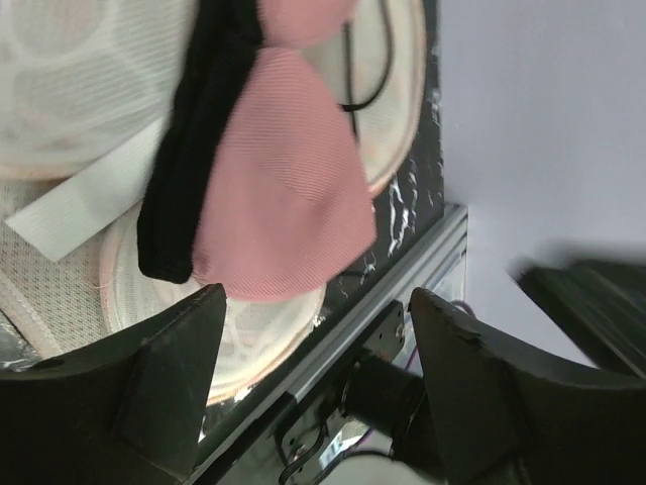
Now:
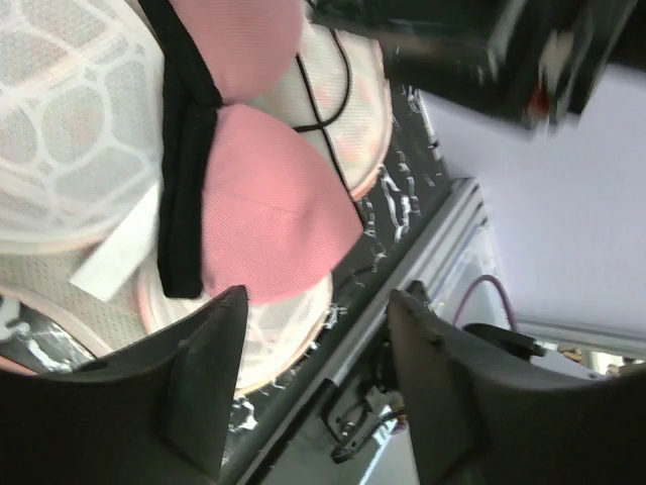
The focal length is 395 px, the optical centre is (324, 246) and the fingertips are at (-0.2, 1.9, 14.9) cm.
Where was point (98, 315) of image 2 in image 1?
[38, 278]
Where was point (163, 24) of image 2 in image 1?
out of view
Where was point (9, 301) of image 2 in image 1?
out of view
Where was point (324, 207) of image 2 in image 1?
[342, 201]
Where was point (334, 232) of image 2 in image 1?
[346, 232]
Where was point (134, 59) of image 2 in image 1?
out of view
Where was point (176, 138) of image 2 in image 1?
[199, 68]
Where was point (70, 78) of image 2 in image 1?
out of view
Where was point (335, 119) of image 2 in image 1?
[366, 106]
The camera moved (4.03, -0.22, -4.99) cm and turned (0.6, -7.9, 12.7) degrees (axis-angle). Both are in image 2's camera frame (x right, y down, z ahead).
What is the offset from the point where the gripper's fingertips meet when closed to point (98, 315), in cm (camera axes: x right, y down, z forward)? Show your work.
In image 1: (38, 278)
Lens distortion: small
Without the rotation = (38, 278) rotated by (-0.6, 7.9, -12.7) degrees = (126, 331)
Disparity in x = 126 - 98 = 28 px
Pixels from centre = 126 - 324 = -198 px
Depth = (focal length * move right - pixels from centre * move ahead) / disparity = (395 * 4.03 - (-198) * (-4.99)) / 28 = (1591.85 - 988.02) / 28 = 603.83 / 28 = 21.6 cm
Right of the camera ≈ -12.6 cm
Down from the camera ≈ 3.8 cm
From the fingertips = (right, down, depth) - fingertips = (-12.6, 3.8, 21.6) - (-0.2, 1.9, 14.9) = (-12.4, 1.9, 6.7) cm
Would the fingertips close on that exact spot? no
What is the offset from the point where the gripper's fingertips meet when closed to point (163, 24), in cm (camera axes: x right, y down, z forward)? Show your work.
In image 1: out of view, so can't triangulate
Estimated depth ≈ 22.2 cm
Right of the camera ≈ -9.2 cm
Down from the camera ≈ -12.6 cm
From the fingertips = (right, down, depth) - fingertips = (-9.2, -12.6, 22.2) - (-0.2, 1.9, 14.9) = (-9.0, -14.5, 7.3) cm
Would the fingertips close on that exact spot? no
